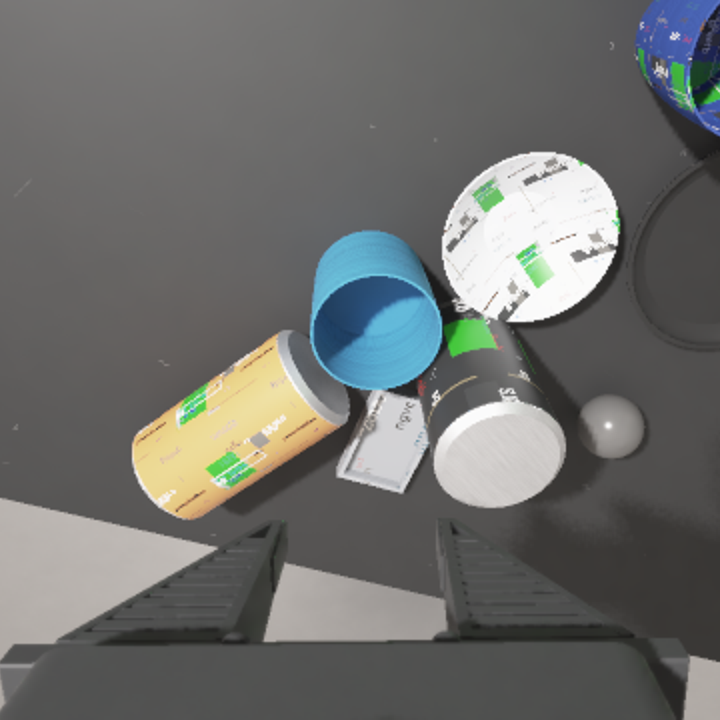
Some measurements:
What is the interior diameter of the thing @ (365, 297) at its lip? 6.6 cm
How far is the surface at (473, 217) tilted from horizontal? 40°
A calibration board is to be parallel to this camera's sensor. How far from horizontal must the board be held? 31°
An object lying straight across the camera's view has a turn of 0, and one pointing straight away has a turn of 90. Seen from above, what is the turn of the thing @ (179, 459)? 37°
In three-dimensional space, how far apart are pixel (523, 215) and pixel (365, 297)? 10.3 cm
